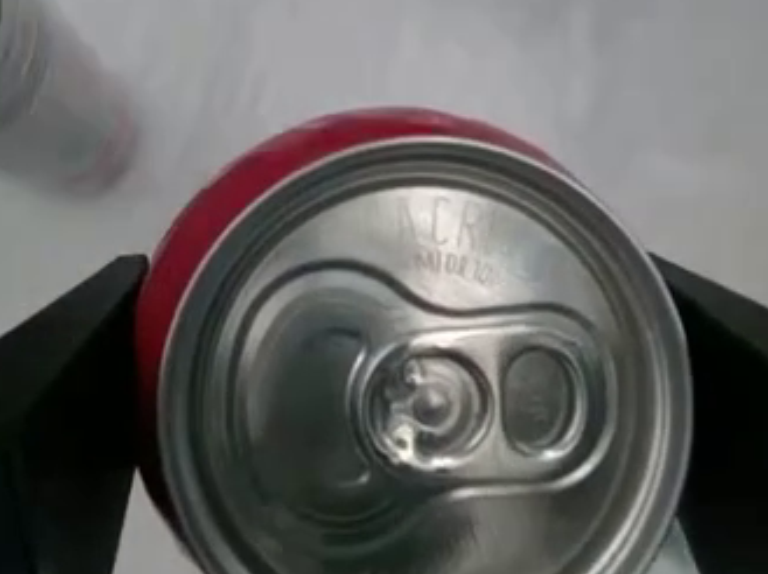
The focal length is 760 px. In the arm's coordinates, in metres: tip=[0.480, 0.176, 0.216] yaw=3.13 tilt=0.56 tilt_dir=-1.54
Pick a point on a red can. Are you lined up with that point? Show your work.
Red can: at (414, 379)
Where the gripper would land: (393, 310)
Gap right in the image ≈ 0.000 m
Gap up in the image ≈ -0.008 m
Image right, in the arm's axes = (cos(yaw), sin(yaw)) = (cos(3.13), sin(3.13)) = (-1.000, 0.012)
Image up, in the arm's axes = (-sin(yaw), cos(yaw)) = (-0.012, -1.000)
Move = gap right × image right + gap up × image up = 0.000 × (-1.000, 0.012) + (-0.008) × (-0.012, -1.000) = (0.000, 0.008) m
Target = tip + move = (0.480, 0.176) + (0.000, 0.008) = (0.480, 0.184) m
Length of the move = √(0.000² + 0.008²) = 0.008 m
Lined up (within 0.02 m)? 0.008 < 0.02, so yes
